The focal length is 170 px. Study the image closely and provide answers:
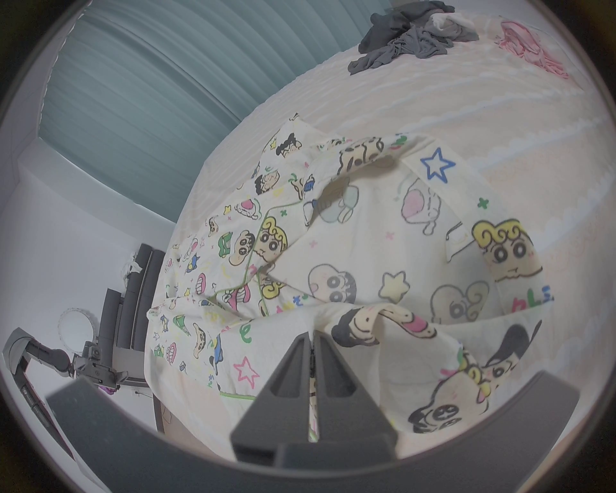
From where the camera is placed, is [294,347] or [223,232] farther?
[223,232]

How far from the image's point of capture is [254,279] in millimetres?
174

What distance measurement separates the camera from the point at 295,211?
0.569 feet

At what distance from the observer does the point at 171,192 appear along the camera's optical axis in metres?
1.641

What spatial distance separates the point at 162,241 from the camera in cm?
175.2

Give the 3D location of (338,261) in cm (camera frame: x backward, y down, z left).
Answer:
(-13.5, 1.2, -2.6)

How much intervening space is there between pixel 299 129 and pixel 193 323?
1.038 feet

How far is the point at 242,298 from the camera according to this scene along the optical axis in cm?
17.7

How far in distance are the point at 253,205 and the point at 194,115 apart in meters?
1.584

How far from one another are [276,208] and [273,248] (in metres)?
0.046

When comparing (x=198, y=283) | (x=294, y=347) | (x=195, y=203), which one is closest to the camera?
(x=294, y=347)

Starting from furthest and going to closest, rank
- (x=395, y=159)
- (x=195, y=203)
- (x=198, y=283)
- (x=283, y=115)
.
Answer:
(x=195, y=203), (x=283, y=115), (x=198, y=283), (x=395, y=159)

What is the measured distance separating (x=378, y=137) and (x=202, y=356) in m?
0.294

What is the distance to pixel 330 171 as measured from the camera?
132 millimetres

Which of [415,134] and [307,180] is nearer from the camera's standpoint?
[415,134]

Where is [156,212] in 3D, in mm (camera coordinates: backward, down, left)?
(-1802, -482, 2132)

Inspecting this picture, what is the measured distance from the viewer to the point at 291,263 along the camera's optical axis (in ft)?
0.535

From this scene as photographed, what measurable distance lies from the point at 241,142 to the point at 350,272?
0.697m

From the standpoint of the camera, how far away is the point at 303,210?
0.556 feet

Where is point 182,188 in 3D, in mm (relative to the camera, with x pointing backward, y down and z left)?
(-1639, -700, 1508)

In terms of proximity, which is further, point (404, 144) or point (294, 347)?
point (404, 144)

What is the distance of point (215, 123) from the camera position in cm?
112.3

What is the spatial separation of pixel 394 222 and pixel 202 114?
171.3 cm
